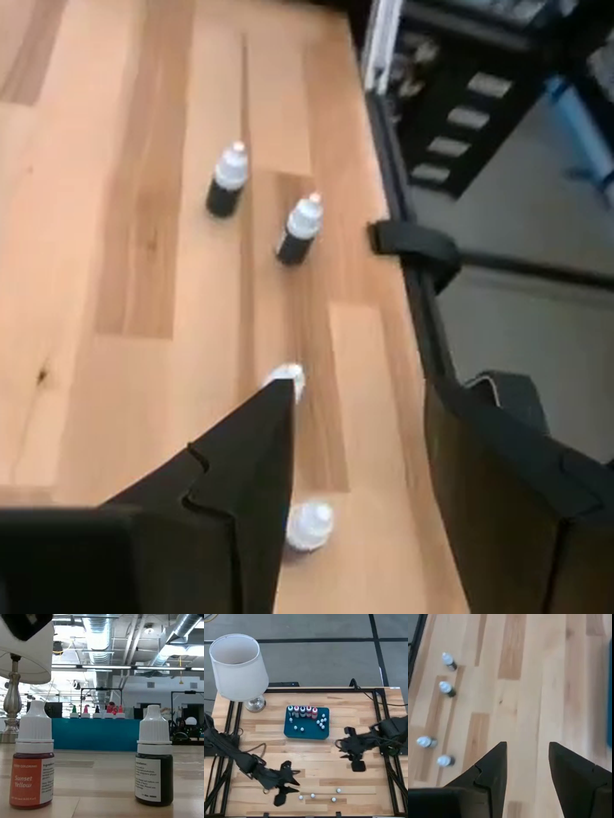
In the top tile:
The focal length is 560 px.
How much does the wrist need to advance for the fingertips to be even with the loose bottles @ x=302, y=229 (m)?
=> Approximately 0.213 m.
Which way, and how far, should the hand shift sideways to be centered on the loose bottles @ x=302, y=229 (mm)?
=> 17 mm to the left.
